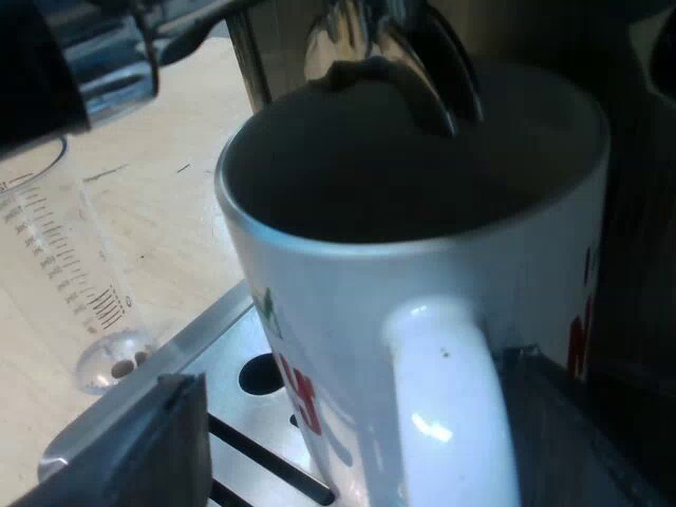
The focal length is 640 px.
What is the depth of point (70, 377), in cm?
31.1
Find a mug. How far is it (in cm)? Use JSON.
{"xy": [405, 254], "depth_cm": 10.7}
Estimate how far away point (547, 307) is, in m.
0.125
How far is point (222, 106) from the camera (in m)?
0.542
